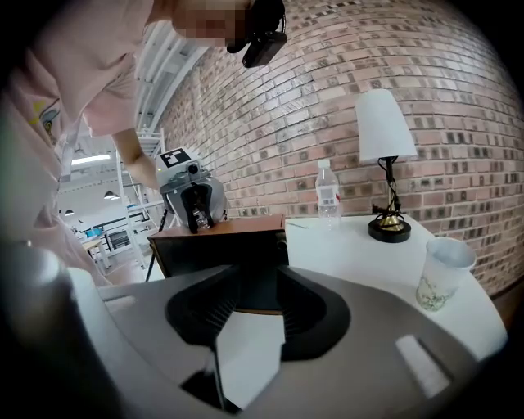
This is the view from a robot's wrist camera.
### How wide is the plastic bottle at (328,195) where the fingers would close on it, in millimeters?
about 58 mm

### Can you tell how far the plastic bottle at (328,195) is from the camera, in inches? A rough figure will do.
about 12 in

